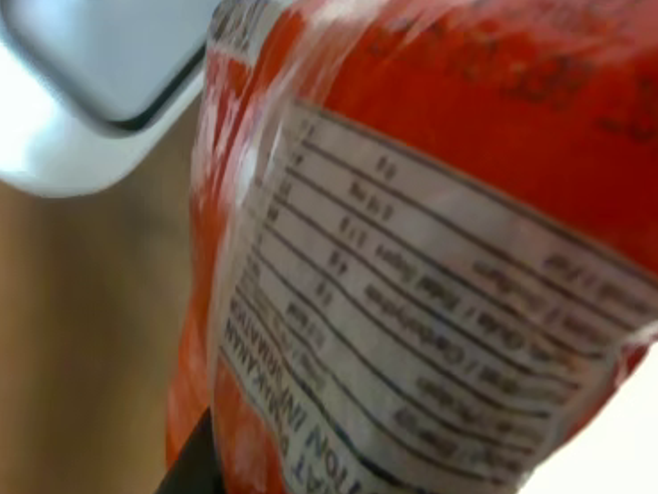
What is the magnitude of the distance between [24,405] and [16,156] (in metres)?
0.123

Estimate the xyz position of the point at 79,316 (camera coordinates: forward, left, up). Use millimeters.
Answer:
(284, 126, -35)

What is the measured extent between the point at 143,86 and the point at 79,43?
28 millimetres

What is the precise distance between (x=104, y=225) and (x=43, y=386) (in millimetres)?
84

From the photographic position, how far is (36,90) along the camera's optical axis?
0.629 ft

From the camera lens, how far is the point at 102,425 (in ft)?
0.991

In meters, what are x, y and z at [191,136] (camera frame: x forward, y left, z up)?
(0.322, 0.078, 0.063)

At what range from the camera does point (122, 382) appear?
1.014 ft

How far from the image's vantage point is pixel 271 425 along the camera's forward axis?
0.223ft

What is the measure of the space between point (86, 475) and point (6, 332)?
3.71 inches

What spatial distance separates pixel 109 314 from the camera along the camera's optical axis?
0.976ft

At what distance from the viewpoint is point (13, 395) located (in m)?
0.262

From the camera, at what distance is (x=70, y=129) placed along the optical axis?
8.07 inches

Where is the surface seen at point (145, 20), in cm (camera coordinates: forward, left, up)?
(20.7, 6.8, 8.4)

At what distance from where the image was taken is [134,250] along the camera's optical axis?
30.5 cm

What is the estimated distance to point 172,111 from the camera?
0.227 meters

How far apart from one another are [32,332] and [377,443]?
25.3 cm

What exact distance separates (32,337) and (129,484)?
0.110 m
